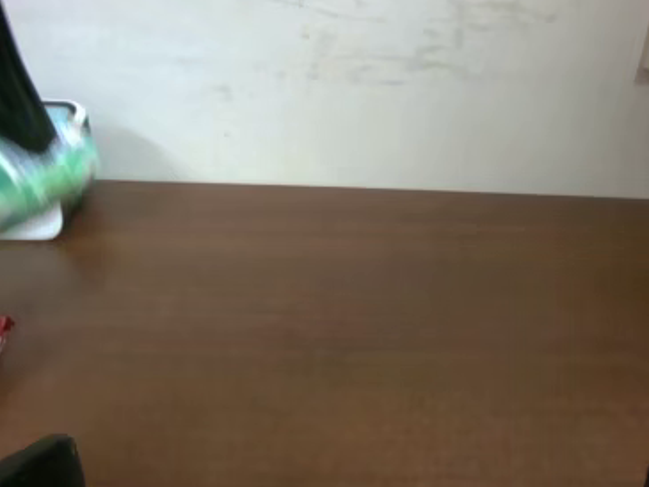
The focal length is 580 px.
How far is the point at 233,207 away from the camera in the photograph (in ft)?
1.911

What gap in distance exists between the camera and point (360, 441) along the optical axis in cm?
31.6

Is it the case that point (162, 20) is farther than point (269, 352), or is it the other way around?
point (162, 20)

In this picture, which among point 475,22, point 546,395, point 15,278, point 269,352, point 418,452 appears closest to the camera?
point 418,452

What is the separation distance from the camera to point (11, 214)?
0.716 ft

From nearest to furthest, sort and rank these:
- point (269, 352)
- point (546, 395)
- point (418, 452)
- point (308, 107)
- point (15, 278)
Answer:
point (418, 452) < point (546, 395) < point (269, 352) < point (15, 278) < point (308, 107)

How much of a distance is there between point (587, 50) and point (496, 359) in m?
0.361

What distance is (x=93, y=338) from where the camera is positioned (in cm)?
39.2

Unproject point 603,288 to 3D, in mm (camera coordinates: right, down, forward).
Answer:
(233, 38, 465)

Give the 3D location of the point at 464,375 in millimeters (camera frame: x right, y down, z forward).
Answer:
(91, 86, 366)

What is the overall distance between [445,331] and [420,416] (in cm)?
9.0

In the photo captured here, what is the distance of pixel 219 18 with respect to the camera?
21.87 inches

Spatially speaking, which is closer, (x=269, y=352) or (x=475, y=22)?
(x=269, y=352)

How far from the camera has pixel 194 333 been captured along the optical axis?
40.0 centimetres

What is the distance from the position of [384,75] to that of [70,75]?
1.016 feet

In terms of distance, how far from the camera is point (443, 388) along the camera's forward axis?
1.164ft

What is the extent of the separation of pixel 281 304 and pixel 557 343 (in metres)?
0.202

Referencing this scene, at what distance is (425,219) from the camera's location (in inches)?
22.52

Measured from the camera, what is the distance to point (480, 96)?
590mm

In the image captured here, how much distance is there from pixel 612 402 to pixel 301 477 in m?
0.200

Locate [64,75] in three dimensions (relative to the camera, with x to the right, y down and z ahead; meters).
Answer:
(-0.253, -0.164, 0.583)

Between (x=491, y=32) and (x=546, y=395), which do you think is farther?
(x=491, y=32)

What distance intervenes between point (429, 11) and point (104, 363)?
0.422 meters
